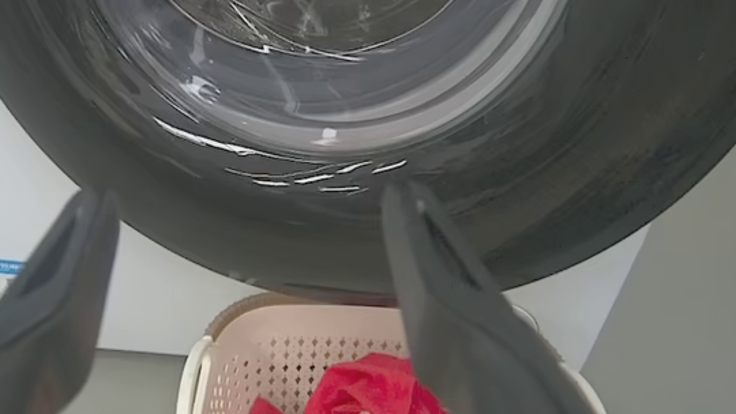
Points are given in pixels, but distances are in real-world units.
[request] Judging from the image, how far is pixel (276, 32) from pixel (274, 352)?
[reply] Roughly 30 centimeters.
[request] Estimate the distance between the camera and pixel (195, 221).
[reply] Roughly 50 centimeters.
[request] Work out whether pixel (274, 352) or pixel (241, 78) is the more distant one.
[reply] Pixel (274, 352).
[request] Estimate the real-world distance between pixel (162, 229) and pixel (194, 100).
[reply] Roughly 10 centimeters.
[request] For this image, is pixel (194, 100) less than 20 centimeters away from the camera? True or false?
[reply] False.
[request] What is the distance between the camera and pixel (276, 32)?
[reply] Roughly 51 centimeters.
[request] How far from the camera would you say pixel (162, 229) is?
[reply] Roughly 50 centimeters.
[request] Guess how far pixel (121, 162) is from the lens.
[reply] Roughly 48 centimeters.
